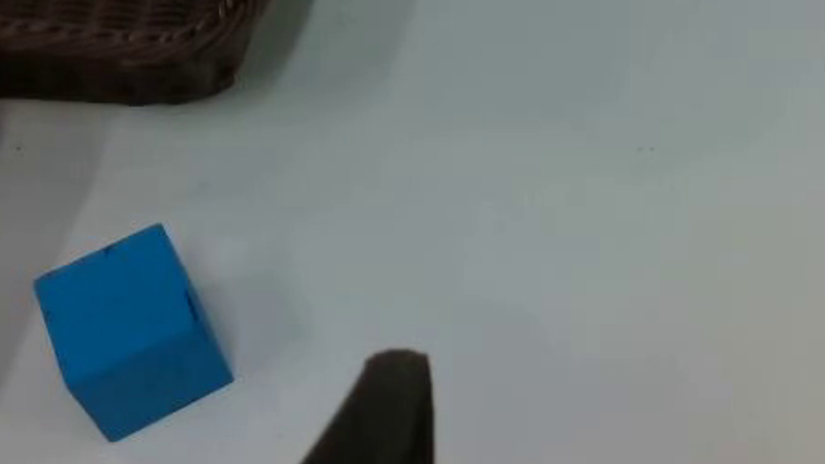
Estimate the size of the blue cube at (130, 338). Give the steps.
True size: about 6.6 cm
Edges: (90, 252), (166, 414)
Size in the image = sqrt((166 - 90)^2 + (414 - 252)^2) = 179 px
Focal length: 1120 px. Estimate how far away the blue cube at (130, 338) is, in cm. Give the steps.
Depth = focal length * true size / size in the image = 1120 * 6.6 / 179 = 41.3 cm
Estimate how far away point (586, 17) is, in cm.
53.9
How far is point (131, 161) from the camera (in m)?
0.504
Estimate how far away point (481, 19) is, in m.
0.543
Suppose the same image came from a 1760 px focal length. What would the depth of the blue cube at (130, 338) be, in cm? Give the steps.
Depth = focal length * true size / size in the image = 1760 * 6.6 / 179 = 64.9 cm
